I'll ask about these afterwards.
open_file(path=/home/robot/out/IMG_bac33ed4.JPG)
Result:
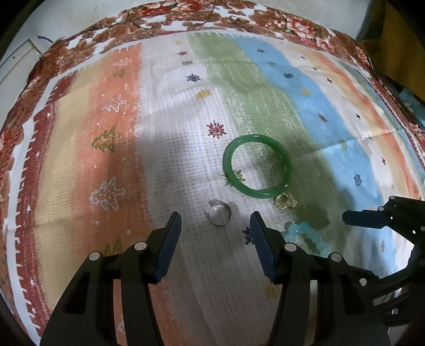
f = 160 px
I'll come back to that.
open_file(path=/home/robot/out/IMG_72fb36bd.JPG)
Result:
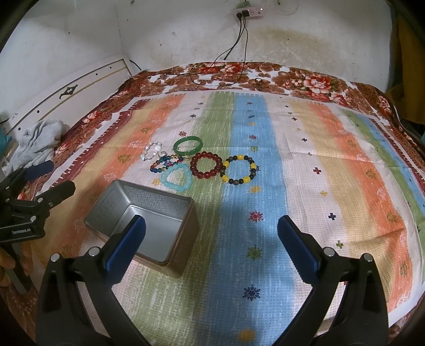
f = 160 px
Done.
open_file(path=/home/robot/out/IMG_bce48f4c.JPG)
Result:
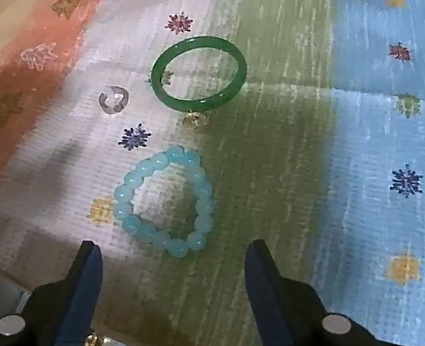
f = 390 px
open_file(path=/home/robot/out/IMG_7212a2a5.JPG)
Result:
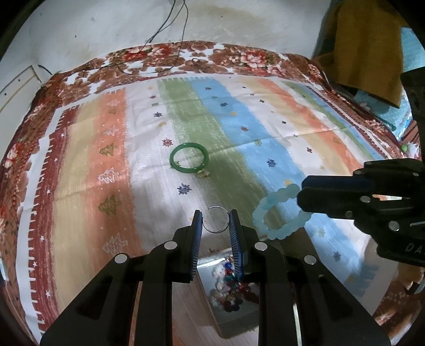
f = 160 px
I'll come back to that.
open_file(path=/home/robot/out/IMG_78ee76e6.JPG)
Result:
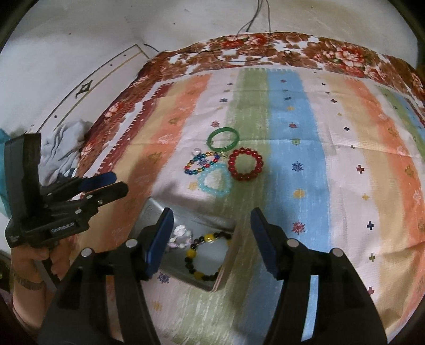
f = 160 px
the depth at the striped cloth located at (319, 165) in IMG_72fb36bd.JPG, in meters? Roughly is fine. 0.32 meters
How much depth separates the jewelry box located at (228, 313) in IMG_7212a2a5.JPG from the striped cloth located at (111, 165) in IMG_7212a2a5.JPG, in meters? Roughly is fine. 0.12 meters
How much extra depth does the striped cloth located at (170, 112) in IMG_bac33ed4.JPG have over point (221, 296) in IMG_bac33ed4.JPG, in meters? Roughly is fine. 0.08 meters
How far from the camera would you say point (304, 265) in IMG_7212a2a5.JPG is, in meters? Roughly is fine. 0.06 meters
